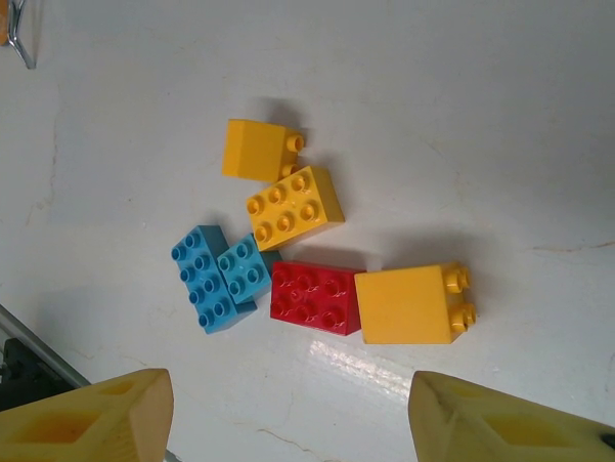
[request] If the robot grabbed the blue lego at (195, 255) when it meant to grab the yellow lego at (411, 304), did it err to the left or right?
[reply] left
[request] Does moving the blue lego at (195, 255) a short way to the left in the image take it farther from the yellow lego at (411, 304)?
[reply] yes
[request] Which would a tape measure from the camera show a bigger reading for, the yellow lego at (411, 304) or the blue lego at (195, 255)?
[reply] the blue lego
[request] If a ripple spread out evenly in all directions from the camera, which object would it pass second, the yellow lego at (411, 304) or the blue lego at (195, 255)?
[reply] the blue lego
